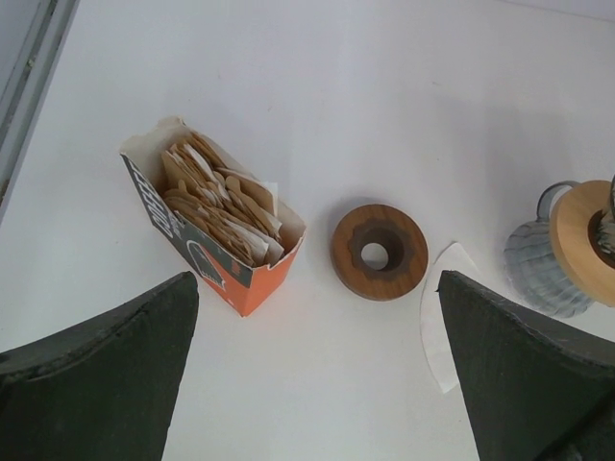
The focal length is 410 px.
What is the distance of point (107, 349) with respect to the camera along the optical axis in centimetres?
8.8

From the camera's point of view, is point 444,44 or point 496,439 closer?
point 496,439

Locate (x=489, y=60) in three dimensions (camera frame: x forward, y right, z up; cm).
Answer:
(56.0, 25.2, 23.5)

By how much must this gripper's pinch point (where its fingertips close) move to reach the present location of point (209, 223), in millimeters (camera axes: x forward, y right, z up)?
(154, -75, 23)

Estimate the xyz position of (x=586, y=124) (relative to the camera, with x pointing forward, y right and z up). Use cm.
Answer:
(54.3, 37.9, 14.4)

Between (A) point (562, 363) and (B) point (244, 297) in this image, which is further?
(B) point (244, 297)

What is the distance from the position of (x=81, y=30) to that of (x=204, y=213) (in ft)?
1.132

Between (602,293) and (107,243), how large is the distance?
0.451 m

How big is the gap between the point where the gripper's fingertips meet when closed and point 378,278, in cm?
26.1

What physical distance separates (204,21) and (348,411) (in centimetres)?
48.1

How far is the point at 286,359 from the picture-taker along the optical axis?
15.31 inches

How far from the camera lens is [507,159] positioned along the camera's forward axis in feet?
1.657

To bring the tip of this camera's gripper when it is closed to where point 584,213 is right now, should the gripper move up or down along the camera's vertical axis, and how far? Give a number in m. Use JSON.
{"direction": "up", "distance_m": 0.033}

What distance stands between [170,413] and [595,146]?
0.611m

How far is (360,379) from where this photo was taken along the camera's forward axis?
0.390m

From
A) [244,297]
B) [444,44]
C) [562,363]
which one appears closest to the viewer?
[562,363]

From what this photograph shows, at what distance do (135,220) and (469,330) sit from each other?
14.66 inches

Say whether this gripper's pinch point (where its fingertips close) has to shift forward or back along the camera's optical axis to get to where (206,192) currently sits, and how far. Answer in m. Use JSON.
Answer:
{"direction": "forward", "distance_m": 0.168}

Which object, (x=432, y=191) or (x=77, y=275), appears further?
(x=432, y=191)

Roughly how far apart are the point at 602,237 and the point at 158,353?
37.5 cm

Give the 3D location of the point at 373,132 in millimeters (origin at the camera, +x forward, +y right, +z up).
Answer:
(493, 79, 118)

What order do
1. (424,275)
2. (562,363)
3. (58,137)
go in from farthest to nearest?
1. (58,137)
2. (424,275)
3. (562,363)

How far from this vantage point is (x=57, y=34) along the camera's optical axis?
513mm

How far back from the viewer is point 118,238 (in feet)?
1.342

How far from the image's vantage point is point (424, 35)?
0.561 m

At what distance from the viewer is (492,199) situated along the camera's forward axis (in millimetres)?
481

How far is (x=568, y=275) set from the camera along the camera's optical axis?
350 mm
